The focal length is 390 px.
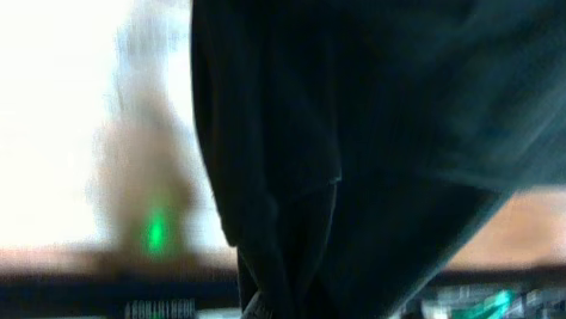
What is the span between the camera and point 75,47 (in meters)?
0.131

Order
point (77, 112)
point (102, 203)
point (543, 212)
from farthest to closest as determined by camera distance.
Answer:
point (543, 212) → point (102, 203) → point (77, 112)

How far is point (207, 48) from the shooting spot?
5.57 inches

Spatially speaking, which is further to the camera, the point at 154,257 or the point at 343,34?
the point at 154,257

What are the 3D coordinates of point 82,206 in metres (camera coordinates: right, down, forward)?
(-0.101, 0.023, 0.196)

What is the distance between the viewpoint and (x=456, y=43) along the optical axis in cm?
16.8

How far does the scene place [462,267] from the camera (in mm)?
385

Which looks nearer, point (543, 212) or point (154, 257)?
point (154, 257)

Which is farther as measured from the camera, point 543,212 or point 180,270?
point 543,212

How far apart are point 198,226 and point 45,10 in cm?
14.4

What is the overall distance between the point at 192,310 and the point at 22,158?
0.159 metres

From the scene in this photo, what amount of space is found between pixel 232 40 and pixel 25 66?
2.82 inches

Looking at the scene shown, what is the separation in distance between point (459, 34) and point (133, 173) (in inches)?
6.32

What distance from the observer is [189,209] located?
0.713 feet

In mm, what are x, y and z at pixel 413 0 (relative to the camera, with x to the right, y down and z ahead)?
(50, -61, 148)

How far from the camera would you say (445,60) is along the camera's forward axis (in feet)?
0.571

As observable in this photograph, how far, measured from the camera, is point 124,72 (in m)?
0.142

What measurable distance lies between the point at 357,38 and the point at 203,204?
0.396ft

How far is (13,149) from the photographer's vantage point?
0.160 m

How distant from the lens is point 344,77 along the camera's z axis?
16.5 centimetres

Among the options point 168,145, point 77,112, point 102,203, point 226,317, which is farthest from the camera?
point 226,317

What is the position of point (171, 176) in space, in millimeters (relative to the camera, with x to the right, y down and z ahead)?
(-55, 8, 193)

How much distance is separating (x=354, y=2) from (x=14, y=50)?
119 mm
